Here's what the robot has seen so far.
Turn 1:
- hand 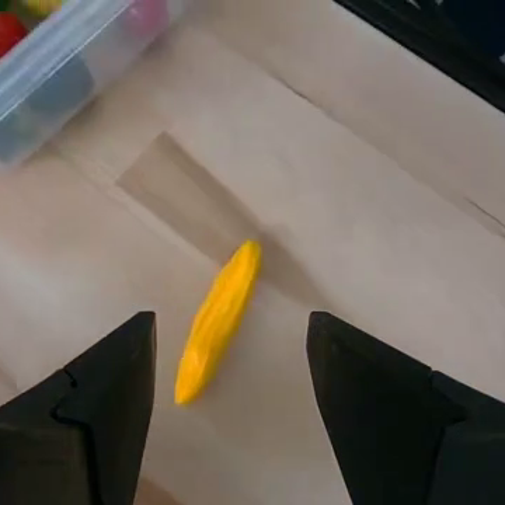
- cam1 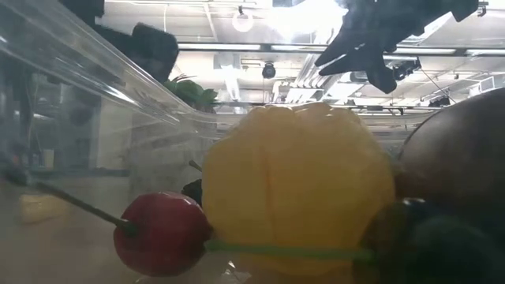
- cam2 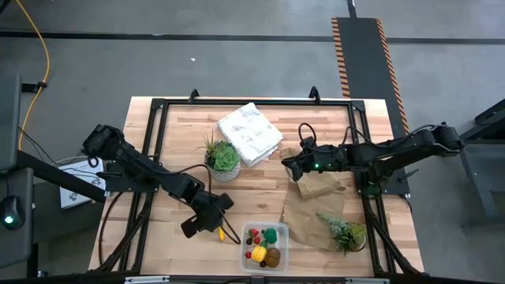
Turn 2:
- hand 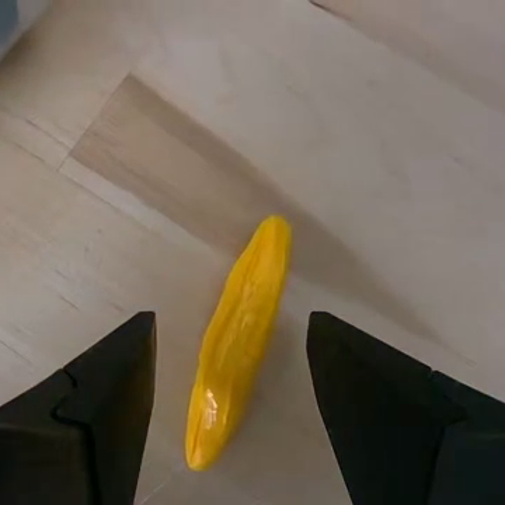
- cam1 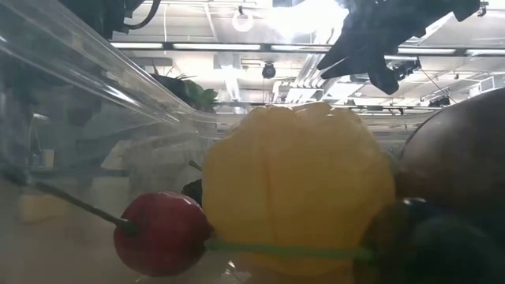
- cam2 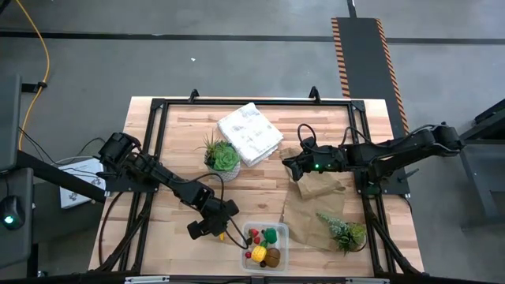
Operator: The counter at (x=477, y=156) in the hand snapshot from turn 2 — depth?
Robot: 136 millimetres
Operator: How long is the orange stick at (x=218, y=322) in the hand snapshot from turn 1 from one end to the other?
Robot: 67 millimetres
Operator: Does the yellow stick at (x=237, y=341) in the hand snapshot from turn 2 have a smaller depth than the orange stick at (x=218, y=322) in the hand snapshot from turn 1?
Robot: Yes
